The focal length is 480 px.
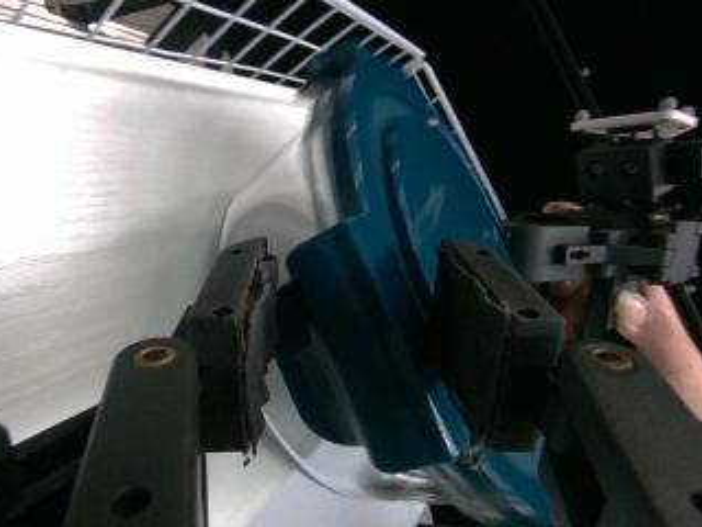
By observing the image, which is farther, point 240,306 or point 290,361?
point 290,361

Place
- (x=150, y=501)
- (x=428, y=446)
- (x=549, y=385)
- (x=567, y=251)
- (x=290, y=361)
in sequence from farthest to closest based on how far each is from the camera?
(x=567, y=251), (x=290, y=361), (x=428, y=446), (x=549, y=385), (x=150, y=501)

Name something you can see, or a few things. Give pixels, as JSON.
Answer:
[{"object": "teal lid", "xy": [393, 207]}]

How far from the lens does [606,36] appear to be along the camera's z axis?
0.993 meters

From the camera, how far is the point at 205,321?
0.241ft

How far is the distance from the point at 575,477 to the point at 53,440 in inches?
2.74

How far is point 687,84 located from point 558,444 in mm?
1123

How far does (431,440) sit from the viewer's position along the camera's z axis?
0.099 m

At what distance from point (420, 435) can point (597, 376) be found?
0.148ft

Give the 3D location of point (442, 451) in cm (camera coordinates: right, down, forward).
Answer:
(1.8, 3.8, 9.8)

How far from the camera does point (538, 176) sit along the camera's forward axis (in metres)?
1.066

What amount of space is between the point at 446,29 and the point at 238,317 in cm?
118.4

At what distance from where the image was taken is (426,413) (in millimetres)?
100

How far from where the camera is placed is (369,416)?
0.104 m

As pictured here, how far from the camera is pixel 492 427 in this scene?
82 mm

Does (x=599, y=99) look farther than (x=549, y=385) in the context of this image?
Yes

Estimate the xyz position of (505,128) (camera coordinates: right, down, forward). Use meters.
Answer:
(0.337, -0.297, 1.077)

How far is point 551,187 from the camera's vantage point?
3.477 feet
